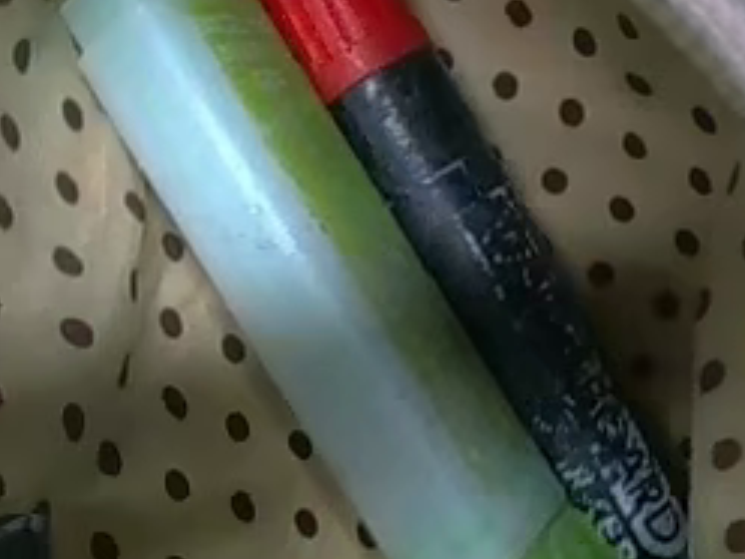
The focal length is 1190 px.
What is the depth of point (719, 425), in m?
0.142
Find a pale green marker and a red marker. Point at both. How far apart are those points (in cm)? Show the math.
Pale green marker: at (364, 377), depth ≈ 16.0 cm
Red marker: at (440, 178), depth ≈ 16.8 cm
Gap across the image ≈ 3.1 cm
Depth gap = 16.8 − 16.0 = 0.8 cm
Distance = √(gap across the image² + depth gap²) = √(3.1² + 0.8²) = 3.2 cm
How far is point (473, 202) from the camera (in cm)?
16.8
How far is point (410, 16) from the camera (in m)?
0.165
